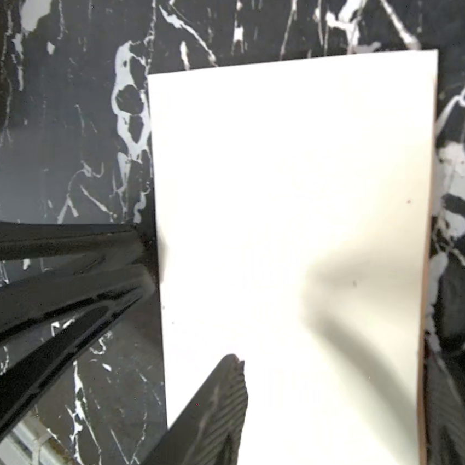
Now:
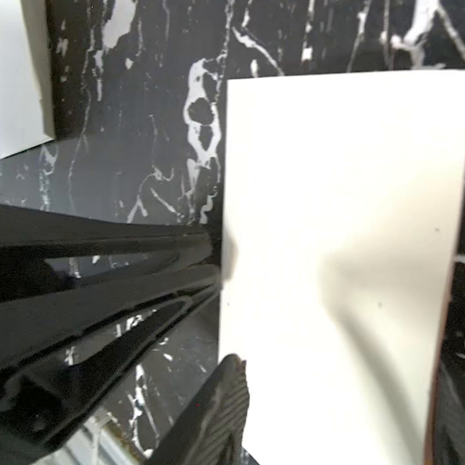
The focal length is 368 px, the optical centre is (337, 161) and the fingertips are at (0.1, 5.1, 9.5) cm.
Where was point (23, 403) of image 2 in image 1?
out of view
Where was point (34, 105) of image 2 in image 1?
out of view
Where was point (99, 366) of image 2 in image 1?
[11, 384]
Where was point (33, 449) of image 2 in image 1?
out of view
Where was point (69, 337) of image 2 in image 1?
out of view
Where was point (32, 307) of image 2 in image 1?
out of view
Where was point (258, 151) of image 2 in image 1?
[190, 145]
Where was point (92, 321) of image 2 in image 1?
out of view
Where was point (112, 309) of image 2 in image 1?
[15, 320]
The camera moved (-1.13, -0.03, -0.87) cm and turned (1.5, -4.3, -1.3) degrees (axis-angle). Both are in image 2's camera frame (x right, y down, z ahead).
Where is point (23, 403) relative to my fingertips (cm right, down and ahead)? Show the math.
In image 1: out of view, so can't triangulate
Depth ≈ 11.2 cm
Right of the camera ≈ -9.6 cm
Down from the camera ≈ 6.9 cm
From the fingertips = (right, down, depth) − fingertips = (-9.6, 6.9, 11.2) − (0.1, 5.1, 9.5) = (-9.7, 1.8, 1.7) cm
Between the fingers? no
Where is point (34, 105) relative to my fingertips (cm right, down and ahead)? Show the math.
In image 1: out of view, so can't triangulate
Depth ≈ 23.5 cm
Right of the camera ≈ -19.4 cm
Down from the camera ≈ -3.4 cm
From the fingertips = (right, down, depth) − fingertips = (-19.4, -3.4, 23.5) − (0.1, 5.1, 9.5) = (-19.5, -8.5, 14.0) cm
Between the fingers? no
